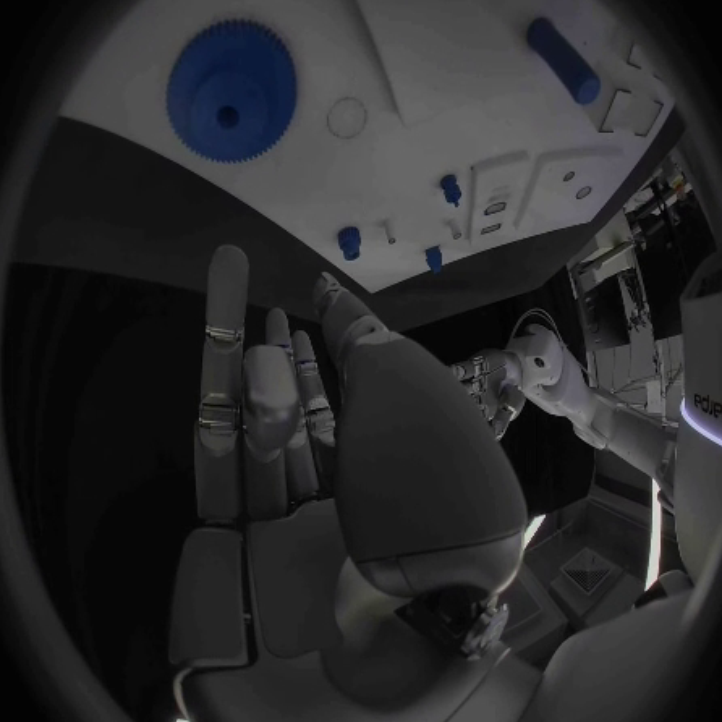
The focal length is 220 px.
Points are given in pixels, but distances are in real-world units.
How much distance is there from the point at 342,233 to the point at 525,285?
55.3cm

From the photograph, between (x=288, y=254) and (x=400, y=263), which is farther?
(x=400, y=263)

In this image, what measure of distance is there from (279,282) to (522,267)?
453 mm

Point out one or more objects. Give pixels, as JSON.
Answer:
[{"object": "gear", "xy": [232, 89]}]

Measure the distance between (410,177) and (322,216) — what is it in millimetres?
76

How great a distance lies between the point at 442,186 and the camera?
6.12 inches

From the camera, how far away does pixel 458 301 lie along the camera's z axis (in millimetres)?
511

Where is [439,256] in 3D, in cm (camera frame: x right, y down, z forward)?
(9.8, -10.4, 25.0)

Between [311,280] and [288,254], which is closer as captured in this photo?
[288,254]

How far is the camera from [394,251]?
9.78 inches

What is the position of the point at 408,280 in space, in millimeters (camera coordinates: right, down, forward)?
(78, -105, 343)

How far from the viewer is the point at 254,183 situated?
118 mm

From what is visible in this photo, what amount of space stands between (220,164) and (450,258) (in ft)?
0.943

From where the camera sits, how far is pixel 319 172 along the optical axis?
5.00 inches

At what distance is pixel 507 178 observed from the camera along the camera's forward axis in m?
0.142

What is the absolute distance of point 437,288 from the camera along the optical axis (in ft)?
1.330

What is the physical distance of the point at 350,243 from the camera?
0.621ft

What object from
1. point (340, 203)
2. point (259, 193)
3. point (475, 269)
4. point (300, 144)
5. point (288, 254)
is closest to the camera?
point (300, 144)
